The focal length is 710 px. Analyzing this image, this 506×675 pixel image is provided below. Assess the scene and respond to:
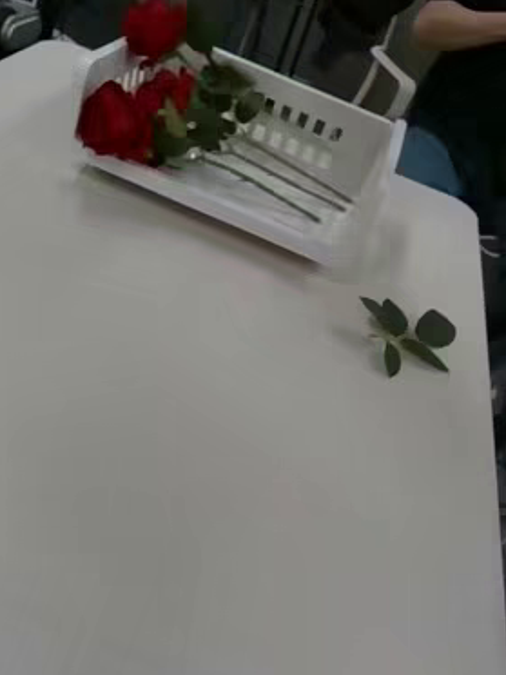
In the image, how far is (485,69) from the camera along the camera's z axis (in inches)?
57.88

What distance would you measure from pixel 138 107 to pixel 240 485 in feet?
1.495

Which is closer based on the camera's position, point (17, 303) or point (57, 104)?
point (17, 303)

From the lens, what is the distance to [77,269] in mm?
684

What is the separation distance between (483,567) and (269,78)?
68.6 centimetres

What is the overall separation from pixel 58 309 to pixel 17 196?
0.185m

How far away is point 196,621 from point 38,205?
474mm

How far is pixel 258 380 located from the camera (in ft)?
2.107

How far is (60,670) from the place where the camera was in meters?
0.399

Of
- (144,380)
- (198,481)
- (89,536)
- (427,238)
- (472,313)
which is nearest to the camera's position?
(89,536)

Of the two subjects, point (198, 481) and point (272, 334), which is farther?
point (272, 334)

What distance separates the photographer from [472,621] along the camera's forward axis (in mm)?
514

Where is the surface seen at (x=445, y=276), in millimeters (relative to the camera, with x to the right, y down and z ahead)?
(243, -77, 906)

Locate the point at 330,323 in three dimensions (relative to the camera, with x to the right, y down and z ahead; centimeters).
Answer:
(8.1, -1.4, 74.6)

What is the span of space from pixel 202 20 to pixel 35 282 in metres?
0.421

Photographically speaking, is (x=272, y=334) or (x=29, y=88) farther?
(x=29, y=88)

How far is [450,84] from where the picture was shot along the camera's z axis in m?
1.533

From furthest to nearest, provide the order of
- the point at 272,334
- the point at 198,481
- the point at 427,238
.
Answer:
the point at 427,238, the point at 272,334, the point at 198,481

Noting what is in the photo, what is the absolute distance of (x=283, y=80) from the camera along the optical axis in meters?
0.959

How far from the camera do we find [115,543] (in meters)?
0.471

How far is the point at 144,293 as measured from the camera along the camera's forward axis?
68.9 cm

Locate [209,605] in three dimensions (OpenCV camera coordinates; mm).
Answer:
(-28, 174, 459)

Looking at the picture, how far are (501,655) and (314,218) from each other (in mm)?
561
